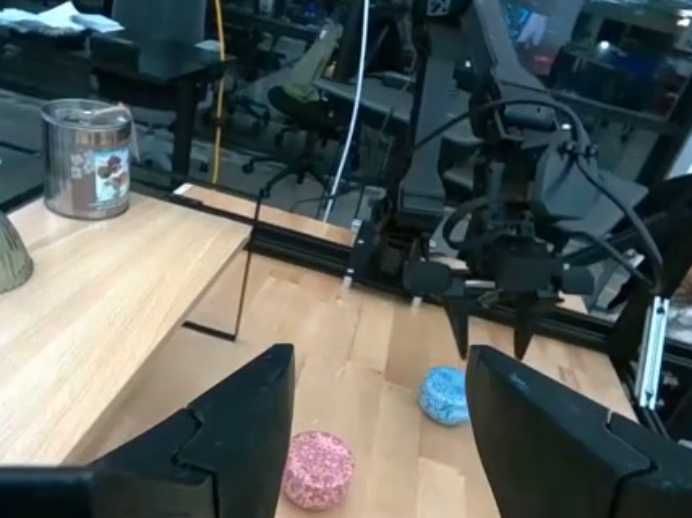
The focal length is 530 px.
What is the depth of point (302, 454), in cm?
44.7
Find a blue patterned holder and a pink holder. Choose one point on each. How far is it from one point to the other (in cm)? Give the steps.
Blue patterned holder: pixel (443, 390), depth ~ 56.4 cm
Pink holder: pixel (320, 462), depth ~ 44.4 cm
Difference in the image plane ~ 13.4 cm
Depth difference = 56.4 - 44.4 = 12.0 cm
Distance = sqrt(difference in the image plane**2 + depth difference**2) = sqrt(13.4**2 + 12.0**2) = 18.0 cm
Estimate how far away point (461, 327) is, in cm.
54.4
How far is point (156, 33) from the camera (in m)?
2.654
